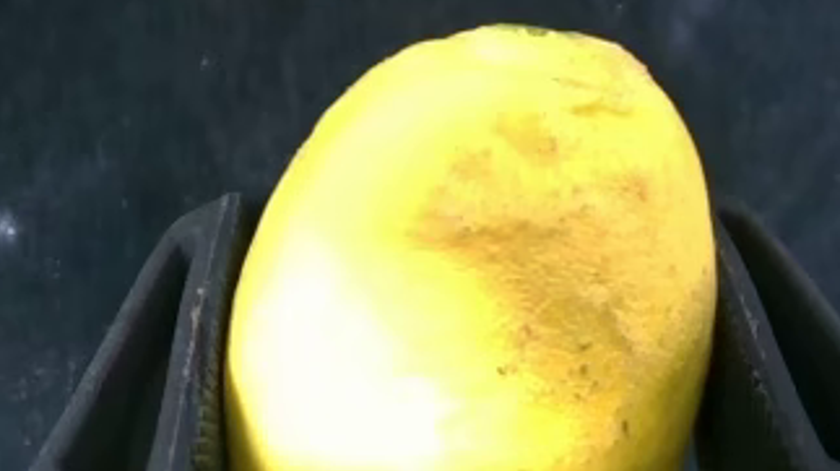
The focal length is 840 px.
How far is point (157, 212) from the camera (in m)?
0.14
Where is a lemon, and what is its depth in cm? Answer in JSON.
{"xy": [477, 300], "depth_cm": 7.8}
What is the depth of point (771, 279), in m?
0.09
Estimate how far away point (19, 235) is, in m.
0.13
